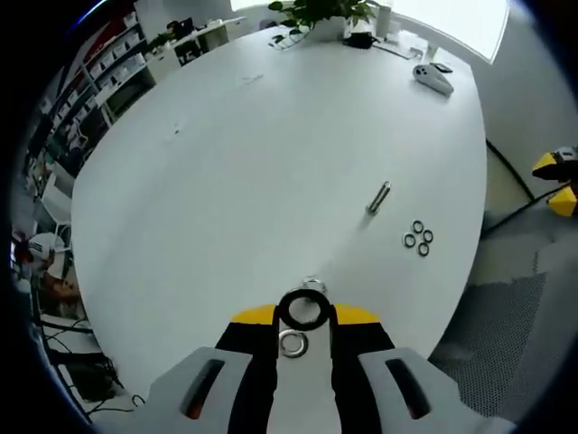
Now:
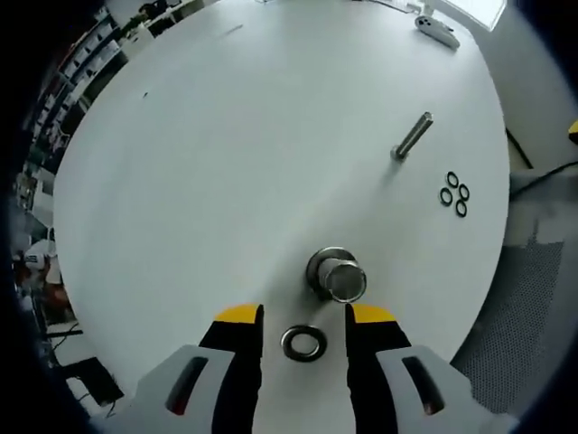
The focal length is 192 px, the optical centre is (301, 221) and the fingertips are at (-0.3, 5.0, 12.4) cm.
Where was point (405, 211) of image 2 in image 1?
[373, 252]
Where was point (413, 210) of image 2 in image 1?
[379, 251]
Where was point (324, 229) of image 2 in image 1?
[310, 263]
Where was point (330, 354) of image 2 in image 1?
[314, 354]
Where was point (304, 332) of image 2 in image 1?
[293, 332]
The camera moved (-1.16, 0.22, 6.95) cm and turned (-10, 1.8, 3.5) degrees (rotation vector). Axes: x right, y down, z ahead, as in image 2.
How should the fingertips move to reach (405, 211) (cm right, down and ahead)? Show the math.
In image 1: (373, 252)
Lens distortion: too large to triangulate
Depth ~ 14.9 cm
Right of the camera ~ 9.1 cm
Down from the camera ~ -0.9 cm
From the fingertips = (right, down, depth) - fingertips = (9.1, -0.9, 14.9) - (-0.3, 5.0, 12.4) = (9.4, -5.9, 2.5) cm
Would closing now pinch that exact spot? no
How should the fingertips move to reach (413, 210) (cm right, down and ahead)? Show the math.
In image 1: (379, 251)
Lens distortion: too large to triangulate
Depth ~ 14.9 cm
Right of the camera ~ 9.9 cm
Down from the camera ~ -1.0 cm
From the fingertips = (right, down, depth) - fingertips = (9.9, -1.0, 14.9) - (-0.3, 5.0, 12.4) = (10.2, -6.0, 2.5) cm
Would closing now pinch that exact spot? no
